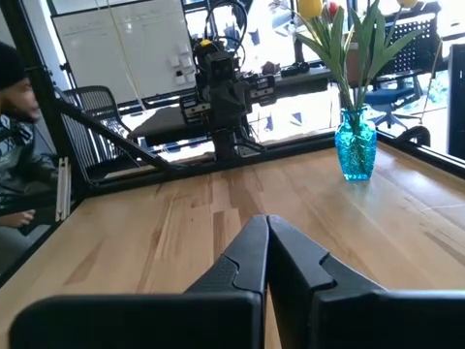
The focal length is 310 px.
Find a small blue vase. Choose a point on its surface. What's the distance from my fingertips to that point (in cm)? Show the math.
Where the fingertips would meet: at (270, 229), depth ≈ 10.9 cm
Small blue vase: at (355, 135), depth ≈ 54.2 cm
Ahead = object depth - fingertip depth = 54.2 - 10.9 = 43.3 cm
Right of the fingertips ≈ 18.8 cm
Down from the fingertips ≈ -8.8 cm
Distance = √(ahead² + right² + down²) = √(43.3² + 18.8² + (-8.8)²) = 48.0 cm
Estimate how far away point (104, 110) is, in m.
2.345
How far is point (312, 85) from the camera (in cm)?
110.4
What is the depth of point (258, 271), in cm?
6.7
